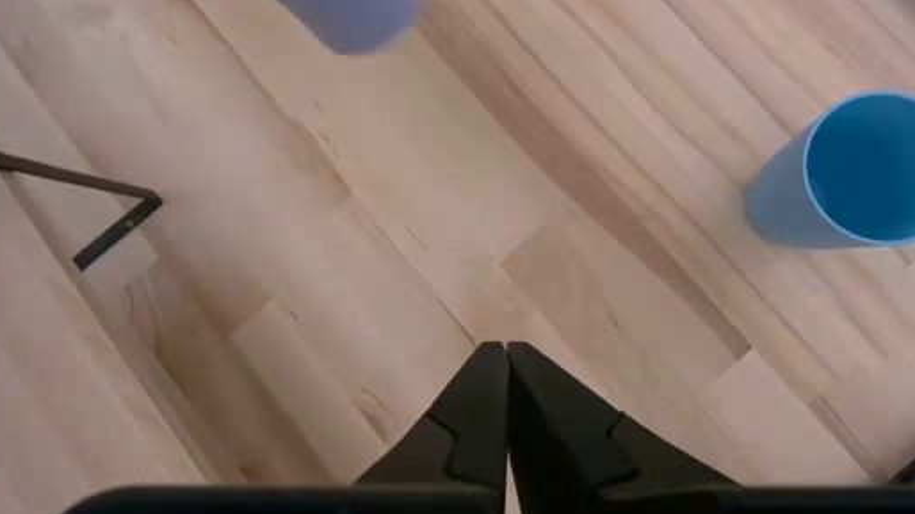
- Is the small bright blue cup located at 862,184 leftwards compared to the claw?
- no
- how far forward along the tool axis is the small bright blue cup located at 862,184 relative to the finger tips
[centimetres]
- About 25.5 cm.
